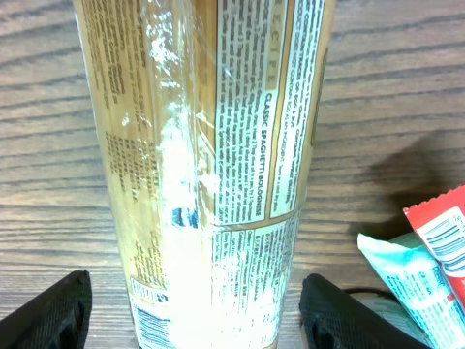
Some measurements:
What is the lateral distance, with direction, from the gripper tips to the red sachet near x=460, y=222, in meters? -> right by 0.096 m
